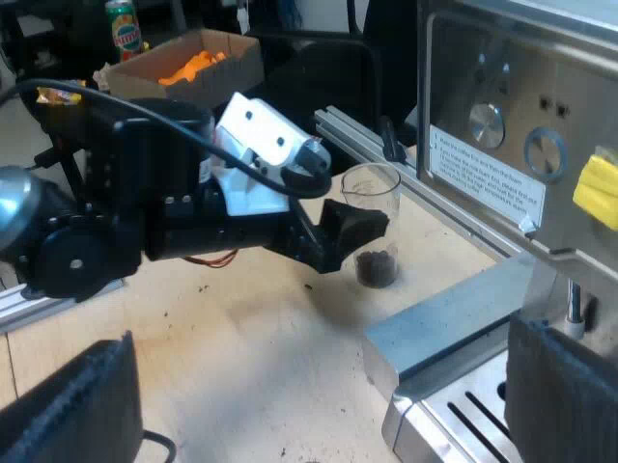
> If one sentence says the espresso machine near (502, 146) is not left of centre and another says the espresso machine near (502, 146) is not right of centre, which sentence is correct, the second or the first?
the first
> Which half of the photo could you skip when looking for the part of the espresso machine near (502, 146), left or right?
left
